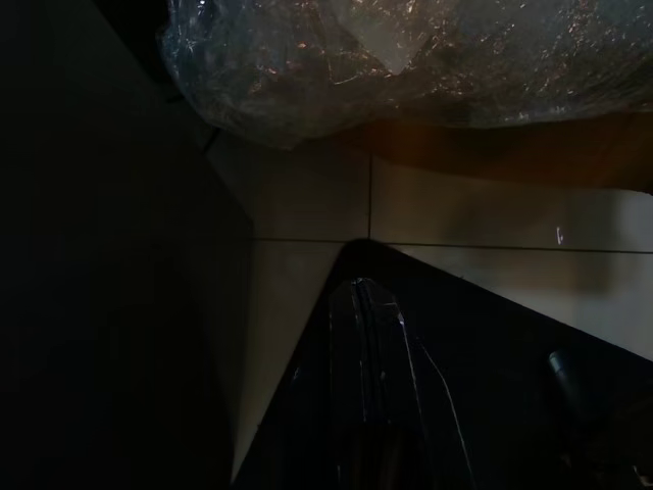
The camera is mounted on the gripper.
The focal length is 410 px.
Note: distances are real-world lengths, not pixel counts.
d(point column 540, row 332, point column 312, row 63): 522 mm
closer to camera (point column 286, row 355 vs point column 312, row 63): point column 312, row 63
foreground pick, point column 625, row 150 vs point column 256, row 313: point column 625, row 150
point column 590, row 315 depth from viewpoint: 619 mm
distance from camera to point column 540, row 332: 618 mm
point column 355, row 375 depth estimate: 74 mm
